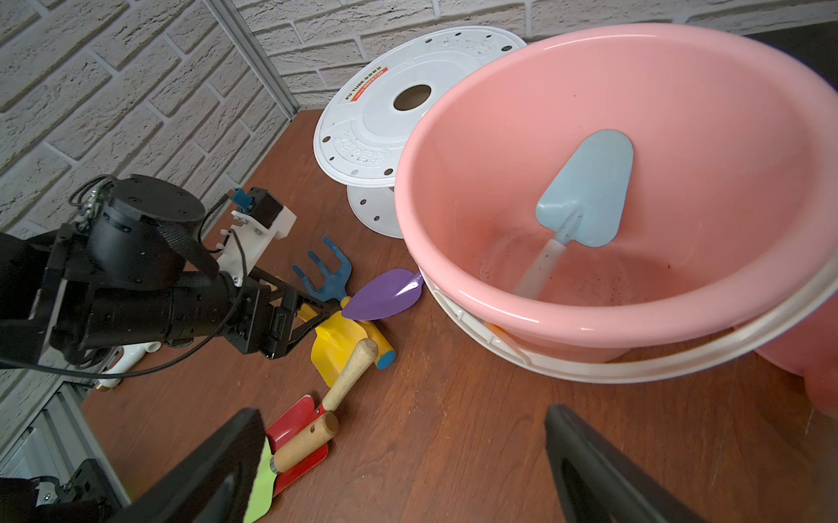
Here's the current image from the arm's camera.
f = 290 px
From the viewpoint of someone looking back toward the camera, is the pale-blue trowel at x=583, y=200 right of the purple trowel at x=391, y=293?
no
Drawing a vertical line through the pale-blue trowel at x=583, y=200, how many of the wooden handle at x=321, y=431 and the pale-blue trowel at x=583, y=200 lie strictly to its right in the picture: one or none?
none
